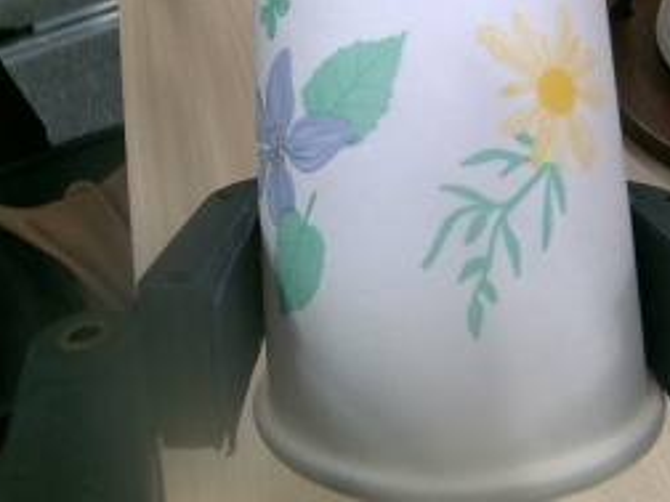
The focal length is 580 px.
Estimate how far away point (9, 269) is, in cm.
28.0
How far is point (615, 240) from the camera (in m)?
0.07
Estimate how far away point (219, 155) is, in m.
0.23
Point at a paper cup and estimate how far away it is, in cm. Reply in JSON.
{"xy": [458, 389], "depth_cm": 5.8}
